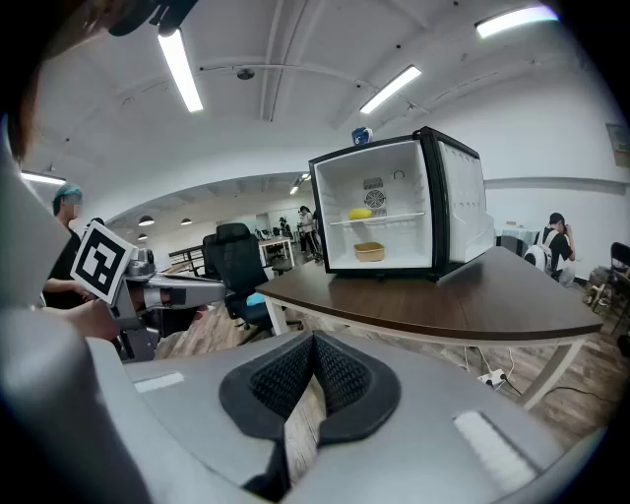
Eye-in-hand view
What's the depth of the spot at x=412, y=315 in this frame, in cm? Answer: Looks like 30.0 cm.
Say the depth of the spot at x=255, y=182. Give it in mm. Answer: 4623 mm or so.
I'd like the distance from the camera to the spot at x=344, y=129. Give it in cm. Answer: Estimated at 320.6 cm.
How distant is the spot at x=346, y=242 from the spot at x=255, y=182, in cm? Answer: approx 502.8 cm
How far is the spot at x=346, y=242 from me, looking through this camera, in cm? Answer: 77.0 cm or so.
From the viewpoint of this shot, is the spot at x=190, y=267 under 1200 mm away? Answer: no
